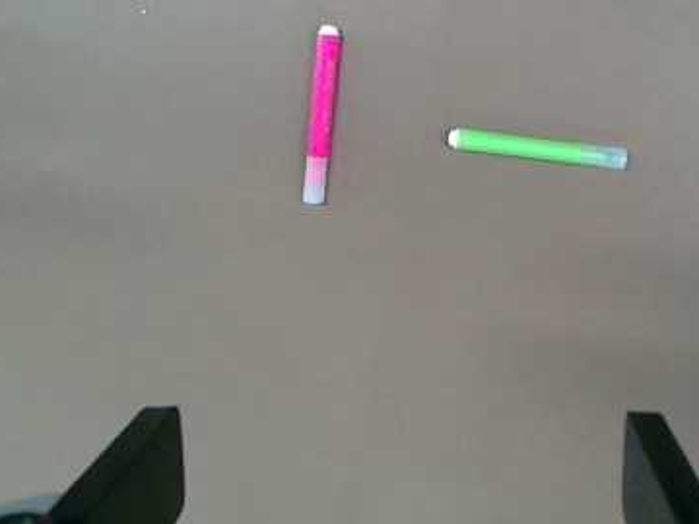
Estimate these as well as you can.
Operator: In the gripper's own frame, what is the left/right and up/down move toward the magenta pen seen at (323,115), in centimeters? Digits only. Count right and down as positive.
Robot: [-8.8, -4.5]
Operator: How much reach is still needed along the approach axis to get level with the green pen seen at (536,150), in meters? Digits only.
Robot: 0.405
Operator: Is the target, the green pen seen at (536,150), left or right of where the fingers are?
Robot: right
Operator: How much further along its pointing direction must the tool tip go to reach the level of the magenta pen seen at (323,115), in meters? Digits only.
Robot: 0.403
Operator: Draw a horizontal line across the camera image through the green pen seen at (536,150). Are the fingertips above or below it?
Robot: below
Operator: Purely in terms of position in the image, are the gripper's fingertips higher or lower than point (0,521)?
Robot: higher
